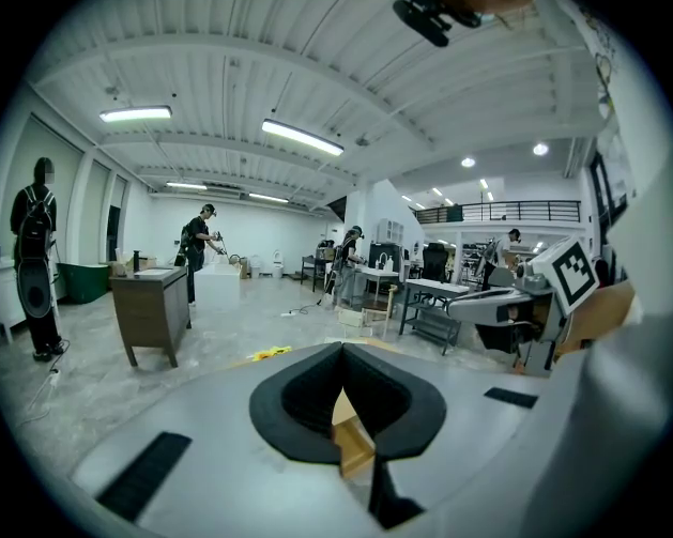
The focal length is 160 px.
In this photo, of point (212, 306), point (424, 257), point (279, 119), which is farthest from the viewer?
point (424, 257)

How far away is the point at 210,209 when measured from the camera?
217.3 cm

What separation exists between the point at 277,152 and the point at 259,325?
2.955 m

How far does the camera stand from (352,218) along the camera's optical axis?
152.88 inches

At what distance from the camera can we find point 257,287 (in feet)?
13.018

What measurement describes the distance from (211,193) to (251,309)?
417.1 cm

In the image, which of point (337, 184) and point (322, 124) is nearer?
point (322, 124)

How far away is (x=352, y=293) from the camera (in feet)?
10.019

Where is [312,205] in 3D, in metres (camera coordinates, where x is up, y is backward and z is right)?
(2.240, -5.456, -0.840)

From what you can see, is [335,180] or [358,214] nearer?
[358,214]

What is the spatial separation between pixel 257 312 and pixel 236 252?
3.550m

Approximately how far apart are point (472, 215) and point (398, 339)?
22.809 feet

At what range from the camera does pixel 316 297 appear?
11.806 feet

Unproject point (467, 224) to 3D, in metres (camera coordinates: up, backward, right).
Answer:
(1.838, -5.418, 5.382)

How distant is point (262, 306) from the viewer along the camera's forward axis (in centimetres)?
267.0

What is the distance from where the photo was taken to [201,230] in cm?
210.8

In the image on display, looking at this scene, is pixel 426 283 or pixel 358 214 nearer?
pixel 426 283

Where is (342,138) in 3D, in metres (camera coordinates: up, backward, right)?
(2.095, -2.154, 0.094)

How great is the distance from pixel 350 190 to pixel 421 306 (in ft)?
10.259

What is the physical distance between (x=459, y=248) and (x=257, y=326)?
735.2 cm

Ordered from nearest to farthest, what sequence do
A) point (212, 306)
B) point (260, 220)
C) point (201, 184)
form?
point (212, 306)
point (201, 184)
point (260, 220)

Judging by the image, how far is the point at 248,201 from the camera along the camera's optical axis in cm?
468.7

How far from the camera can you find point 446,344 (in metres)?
1.500
